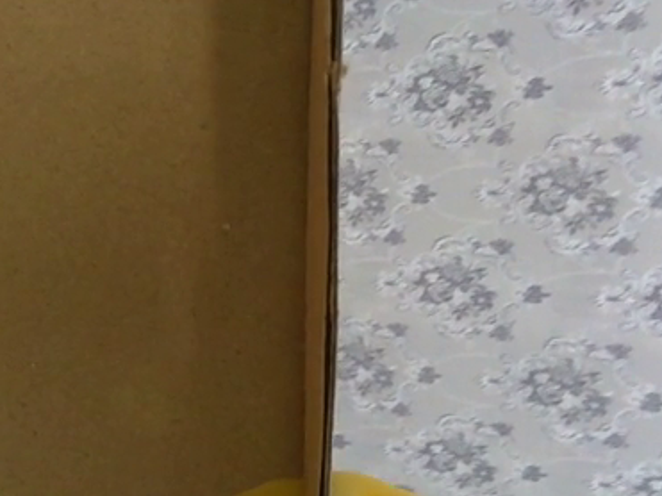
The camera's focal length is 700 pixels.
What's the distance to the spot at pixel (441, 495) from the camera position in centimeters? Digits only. 46.3
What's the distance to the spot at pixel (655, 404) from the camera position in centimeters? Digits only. 39.4
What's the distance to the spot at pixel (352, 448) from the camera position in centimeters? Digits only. 48.1
